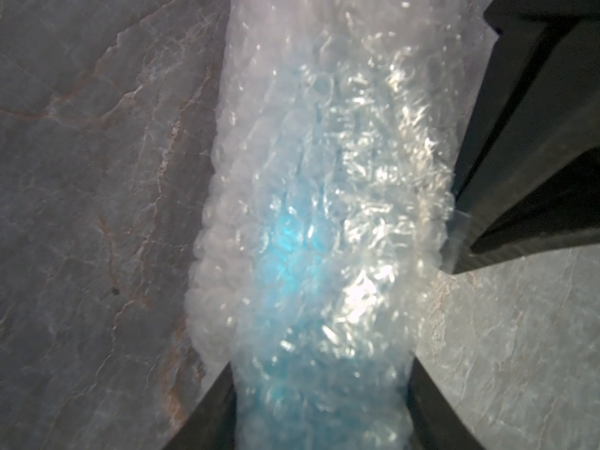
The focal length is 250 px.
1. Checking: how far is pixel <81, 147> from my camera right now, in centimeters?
12.0
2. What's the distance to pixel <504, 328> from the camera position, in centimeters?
13.6
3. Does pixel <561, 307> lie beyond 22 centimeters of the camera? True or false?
False.
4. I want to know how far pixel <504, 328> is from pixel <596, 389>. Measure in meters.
0.073
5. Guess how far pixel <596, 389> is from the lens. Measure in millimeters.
141
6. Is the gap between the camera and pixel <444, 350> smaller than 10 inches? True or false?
True.
